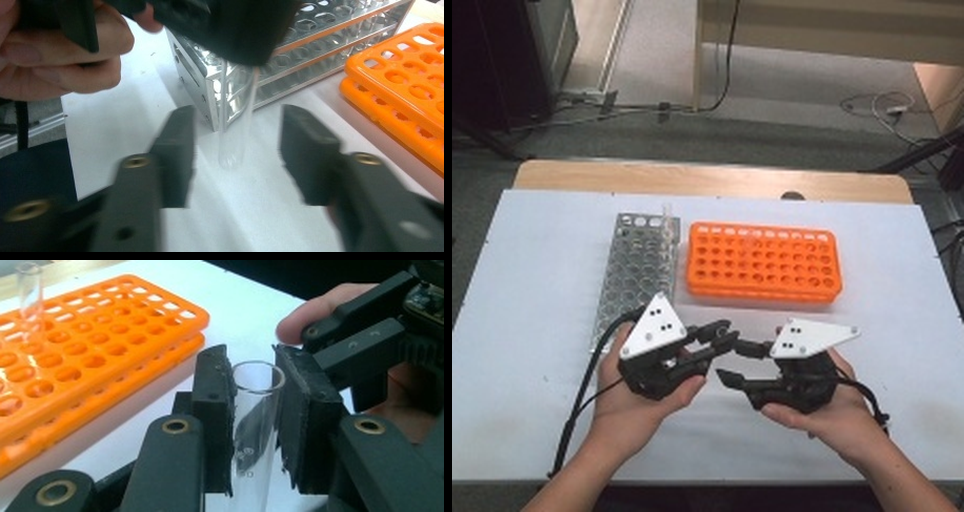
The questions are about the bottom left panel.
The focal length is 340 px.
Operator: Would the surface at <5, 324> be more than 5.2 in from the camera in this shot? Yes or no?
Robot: Yes.
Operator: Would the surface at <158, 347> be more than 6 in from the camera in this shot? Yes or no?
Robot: Yes.
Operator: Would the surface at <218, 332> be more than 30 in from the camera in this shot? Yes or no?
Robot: No.
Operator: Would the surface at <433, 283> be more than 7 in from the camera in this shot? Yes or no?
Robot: No.
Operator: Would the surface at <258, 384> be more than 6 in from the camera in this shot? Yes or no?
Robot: No.
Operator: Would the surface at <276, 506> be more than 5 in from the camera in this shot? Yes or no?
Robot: Yes.
